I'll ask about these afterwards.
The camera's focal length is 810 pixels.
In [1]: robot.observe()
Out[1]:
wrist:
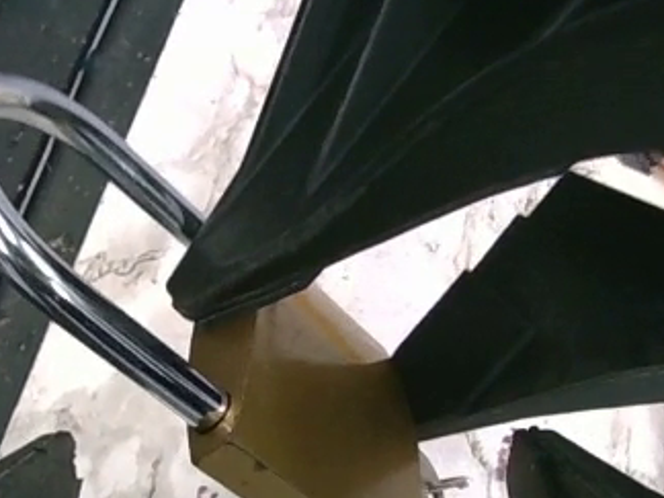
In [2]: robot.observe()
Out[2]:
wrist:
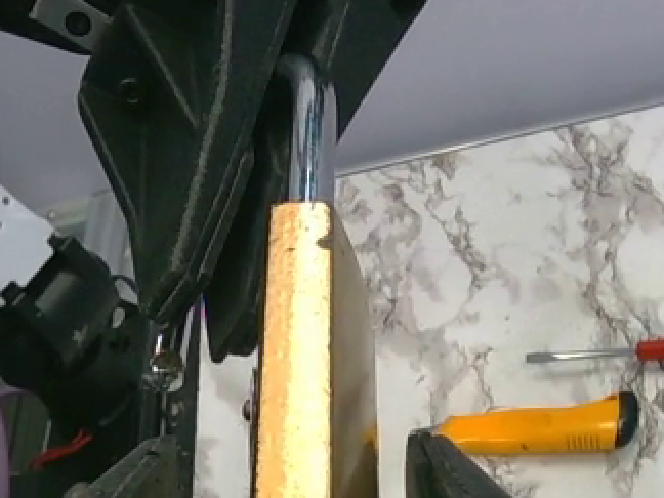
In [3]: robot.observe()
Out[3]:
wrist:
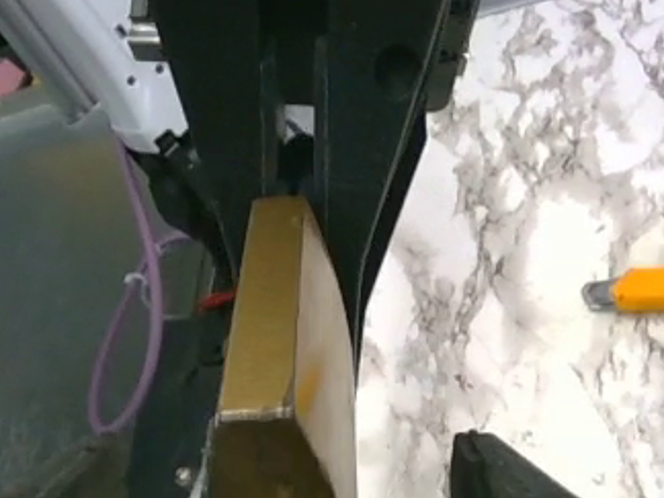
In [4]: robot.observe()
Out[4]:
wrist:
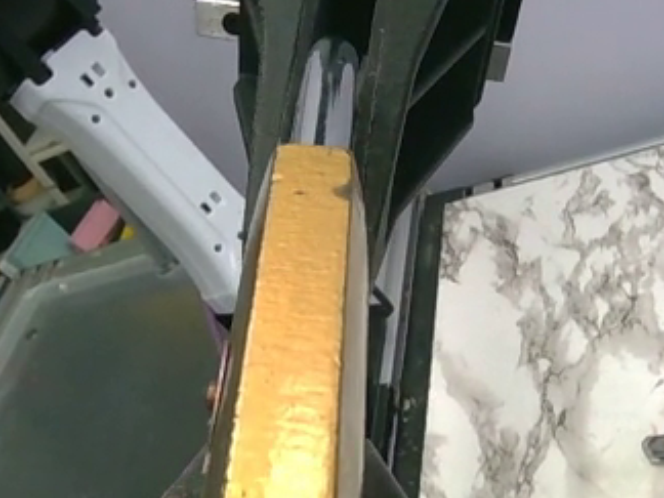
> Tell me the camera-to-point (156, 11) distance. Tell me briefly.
The camera is 77.0 centimeters from point (156, 11).
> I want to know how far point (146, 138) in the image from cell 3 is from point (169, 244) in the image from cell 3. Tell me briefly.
Somewhere around 19.4 centimeters.
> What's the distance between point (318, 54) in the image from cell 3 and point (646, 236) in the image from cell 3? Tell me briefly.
I get 42.0 centimeters.
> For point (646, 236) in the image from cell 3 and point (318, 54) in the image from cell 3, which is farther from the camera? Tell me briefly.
Point (646, 236) in the image from cell 3, by depth.
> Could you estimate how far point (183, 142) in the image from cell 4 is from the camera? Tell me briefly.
About 52.5 centimeters.
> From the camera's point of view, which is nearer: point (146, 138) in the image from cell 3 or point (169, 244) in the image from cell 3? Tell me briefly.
It looks like point (146, 138) in the image from cell 3 is nearer.
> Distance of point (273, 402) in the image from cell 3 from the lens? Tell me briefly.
9.1 centimeters, roughly.
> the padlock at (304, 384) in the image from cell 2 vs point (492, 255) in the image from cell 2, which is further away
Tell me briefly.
Point (492, 255) in the image from cell 2 lies farther out.
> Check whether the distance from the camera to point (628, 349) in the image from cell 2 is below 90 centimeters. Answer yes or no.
Yes.
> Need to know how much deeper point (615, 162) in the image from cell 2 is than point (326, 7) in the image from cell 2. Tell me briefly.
About 53.8 centimeters.
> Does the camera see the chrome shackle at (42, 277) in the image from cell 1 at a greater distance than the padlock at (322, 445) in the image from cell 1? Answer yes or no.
No.
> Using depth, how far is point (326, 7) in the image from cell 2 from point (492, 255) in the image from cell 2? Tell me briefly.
Approximately 50.4 centimeters.
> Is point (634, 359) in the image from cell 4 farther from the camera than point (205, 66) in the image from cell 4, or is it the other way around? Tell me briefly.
Point (205, 66) in the image from cell 4 sits farther back.
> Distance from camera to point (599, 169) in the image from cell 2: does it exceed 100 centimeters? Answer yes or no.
No.
